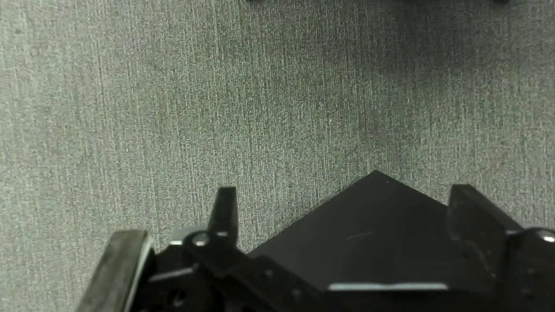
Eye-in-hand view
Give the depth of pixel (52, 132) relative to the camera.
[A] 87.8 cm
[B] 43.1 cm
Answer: [A] 87.8 cm
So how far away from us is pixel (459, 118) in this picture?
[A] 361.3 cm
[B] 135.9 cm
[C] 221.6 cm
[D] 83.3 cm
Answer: [D] 83.3 cm
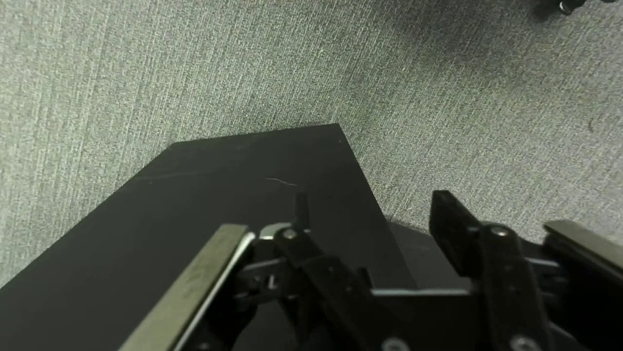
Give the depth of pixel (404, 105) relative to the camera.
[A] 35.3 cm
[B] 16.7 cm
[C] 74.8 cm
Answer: [C] 74.8 cm
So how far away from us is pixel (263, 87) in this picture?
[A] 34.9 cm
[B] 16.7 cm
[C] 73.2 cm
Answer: [C] 73.2 cm
